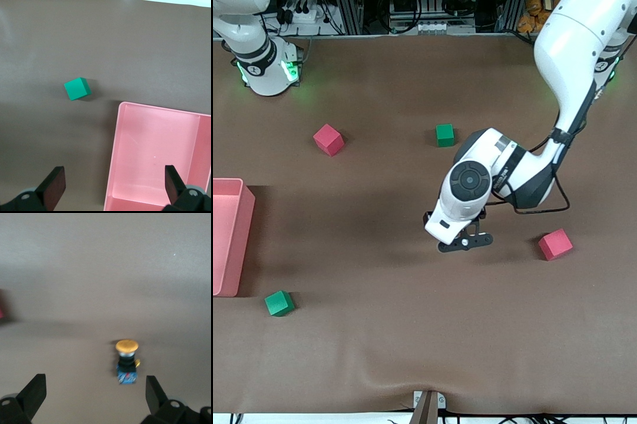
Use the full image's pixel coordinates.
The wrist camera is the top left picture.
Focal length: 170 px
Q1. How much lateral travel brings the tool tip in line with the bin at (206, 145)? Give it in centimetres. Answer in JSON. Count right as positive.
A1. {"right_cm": 22.1}

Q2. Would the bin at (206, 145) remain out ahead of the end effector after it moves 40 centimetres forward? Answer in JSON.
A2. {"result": false}

